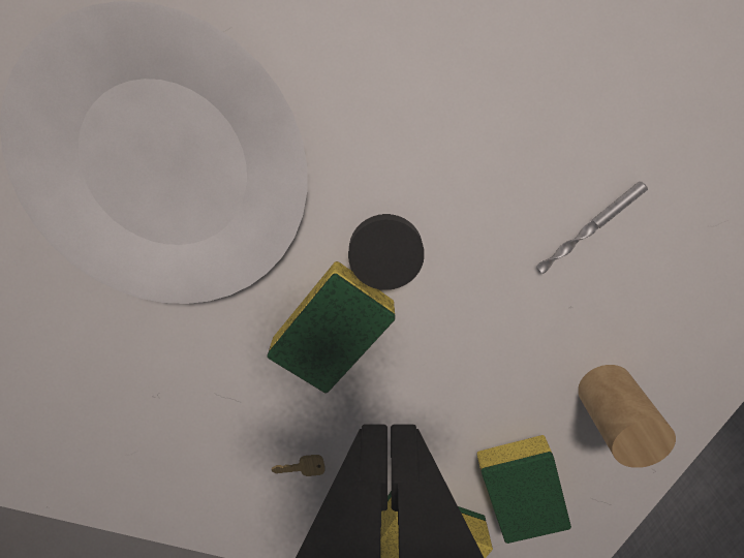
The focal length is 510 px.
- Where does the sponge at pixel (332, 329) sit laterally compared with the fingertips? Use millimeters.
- I'd say 40 millimeters to the left.
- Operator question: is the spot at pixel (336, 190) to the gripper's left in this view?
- Yes
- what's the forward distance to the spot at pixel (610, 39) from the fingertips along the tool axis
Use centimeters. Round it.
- 22 centimeters from the fingertips.
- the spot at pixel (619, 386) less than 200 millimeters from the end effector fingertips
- No
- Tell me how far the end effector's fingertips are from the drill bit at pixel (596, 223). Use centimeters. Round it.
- It measures 26 centimeters.
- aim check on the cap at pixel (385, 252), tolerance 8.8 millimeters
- No
